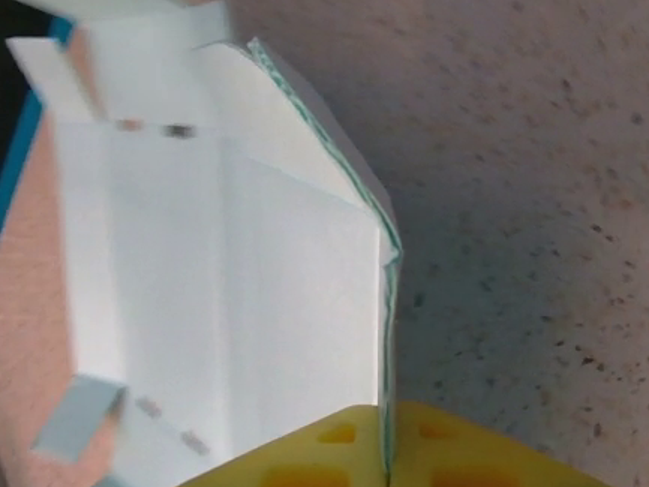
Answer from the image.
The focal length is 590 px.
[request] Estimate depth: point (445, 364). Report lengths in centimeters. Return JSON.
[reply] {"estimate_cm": 20}
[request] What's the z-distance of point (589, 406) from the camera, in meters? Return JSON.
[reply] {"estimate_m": 0.16}
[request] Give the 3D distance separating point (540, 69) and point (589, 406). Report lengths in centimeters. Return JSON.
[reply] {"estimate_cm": 10}
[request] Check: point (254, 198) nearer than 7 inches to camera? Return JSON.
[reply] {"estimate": false}
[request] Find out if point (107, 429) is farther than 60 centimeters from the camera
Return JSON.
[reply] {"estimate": false}
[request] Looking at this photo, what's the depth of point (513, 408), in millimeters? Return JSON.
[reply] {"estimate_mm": 177}
